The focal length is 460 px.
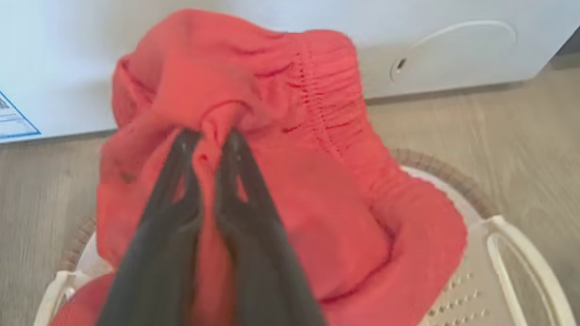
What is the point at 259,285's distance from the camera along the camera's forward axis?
73 mm

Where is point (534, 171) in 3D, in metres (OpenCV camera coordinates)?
(0.245, 0.006, 0.511)

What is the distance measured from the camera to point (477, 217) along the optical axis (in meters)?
0.332

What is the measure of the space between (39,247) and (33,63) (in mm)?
203

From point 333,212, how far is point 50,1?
288 millimetres

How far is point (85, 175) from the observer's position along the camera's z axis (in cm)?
49.7

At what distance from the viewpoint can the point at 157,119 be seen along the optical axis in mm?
98

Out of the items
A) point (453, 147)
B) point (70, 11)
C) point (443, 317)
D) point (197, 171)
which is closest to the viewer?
point (197, 171)

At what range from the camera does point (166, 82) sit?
100 millimetres

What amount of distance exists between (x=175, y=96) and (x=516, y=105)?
523 mm

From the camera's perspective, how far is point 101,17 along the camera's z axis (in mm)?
322

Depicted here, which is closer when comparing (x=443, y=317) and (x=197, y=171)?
(x=197, y=171)

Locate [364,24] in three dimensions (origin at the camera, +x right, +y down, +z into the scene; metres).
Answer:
(0.061, -0.114, 0.382)

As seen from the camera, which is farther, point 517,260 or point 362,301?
point 517,260

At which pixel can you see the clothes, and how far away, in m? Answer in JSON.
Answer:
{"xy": [351, 213], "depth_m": 0.112}

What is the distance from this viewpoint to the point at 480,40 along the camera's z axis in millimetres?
432

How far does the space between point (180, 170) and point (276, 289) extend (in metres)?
0.031

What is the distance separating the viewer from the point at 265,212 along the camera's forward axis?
0.271 ft
